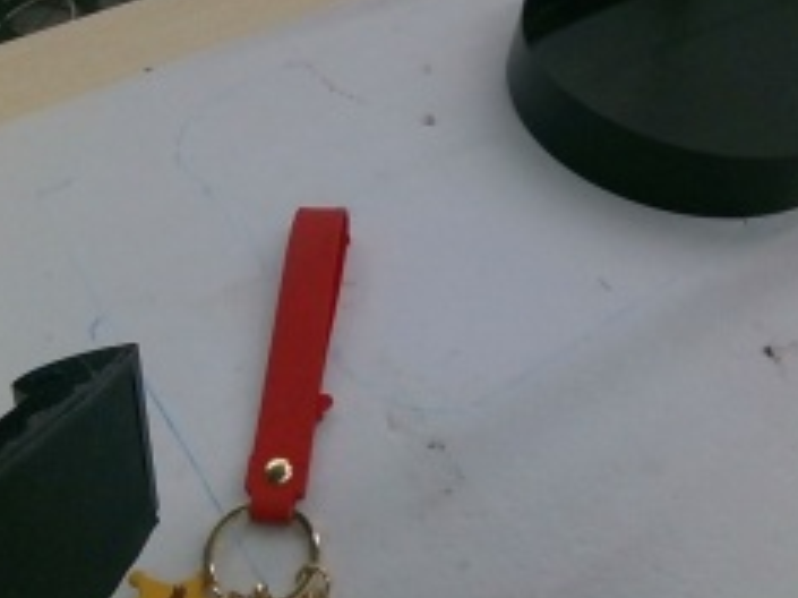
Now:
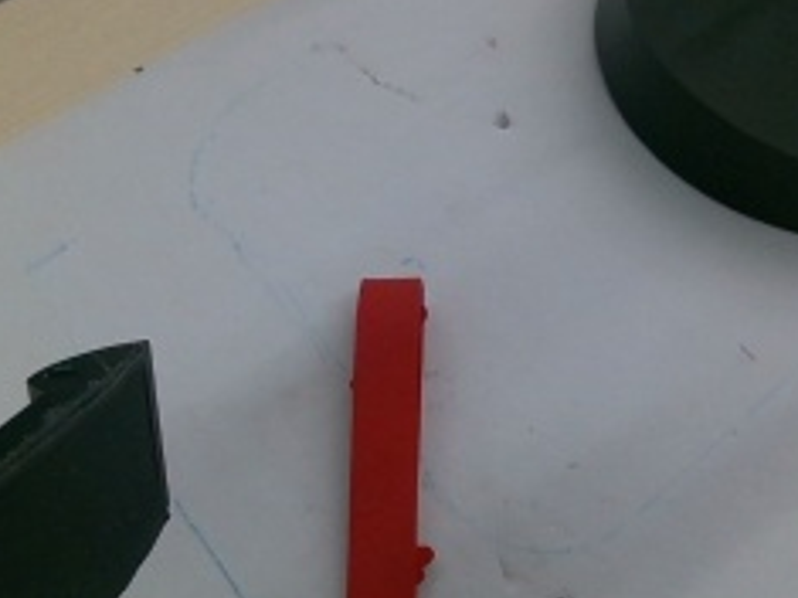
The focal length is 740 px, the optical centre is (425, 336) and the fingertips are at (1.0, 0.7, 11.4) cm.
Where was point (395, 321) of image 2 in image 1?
[321, 239]
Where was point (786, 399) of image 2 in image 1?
[632, 317]
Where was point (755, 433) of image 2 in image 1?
[606, 339]
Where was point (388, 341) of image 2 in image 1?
[314, 247]
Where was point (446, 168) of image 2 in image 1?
[380, 149]
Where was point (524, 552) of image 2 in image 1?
[407, 409]
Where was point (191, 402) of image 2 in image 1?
[154, 291]
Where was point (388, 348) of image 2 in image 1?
[313, 252]
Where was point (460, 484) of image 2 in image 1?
[361, 359]
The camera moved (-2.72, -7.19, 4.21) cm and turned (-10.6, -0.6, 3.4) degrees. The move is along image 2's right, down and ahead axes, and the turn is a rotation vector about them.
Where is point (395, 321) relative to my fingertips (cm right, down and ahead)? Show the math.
Match in image 1: (321, 239)
Lens distortion: small
With the camera's turn undone = (321, 239) rotated by (10.6, 0.6, -3.4) degrees = (315, 101)
Shift in y = 101 - 321 = -220 px
Pixels from centre = 101 - 336 = -235 px
Depth = (focal length * move down - pixels from centre * move ahead) / shift = (740 * (-7.19) - (-235) * 4.21) / (-220) = (-5320.6 - (-989.35)) / (-220) = -4331.25 / (-220) = 19.7 cm
Right of the camera = (x - centre x) * depth / focal length = (395 - 425) * 19.7 / 740 = -0.8 cm
Down from the camera = (y - centre y) * depth / focal length = (321 - 336) * 19.7 / 740 = -0.4 cm
From the fingertips = (right, down, depth) - fingertips = (-0.8, -0.4, 19.7) - (1.0, 0.7, 11.4) = (-1.8, -1.1, 8.3) cm
Between the fingers? no
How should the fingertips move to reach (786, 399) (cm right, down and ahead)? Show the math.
Match in image 1: (632, 317)
Lens distortion: small
With the camera's turn undone = (632, 317) rotated by (10.6, 0.6, -3.4) degrees = (640, 165)
Shift in y = 165 - 399 = -234 px
Pixels from centre = 165 - 336 = -171 px
Depth = (focal length * move down - pixels from centre * move ahead) / shift = (740 * (-7.19) - (-171) * 4.21) / (-234) = (-5320.6 - (-719.91)) / (-234) = -4600.69 / (-234) = 19.7 cm
Right of the camera = (x - centre x) * depth / focal length = (786 - 425) * 19.7 / 740 = 9.6 cm
Down from the camera = (y - centre y) * depth / focal length = (399 - 336) * 19.7 / 740 = 1.7 cm
From the fingertips = (right, down, depth) - fingertips = (9.6, 1.7, 19.7) - (1.0, 0.7, 11.4) = (8.6, 1.0, 8.3) cm
Between the fingers? no
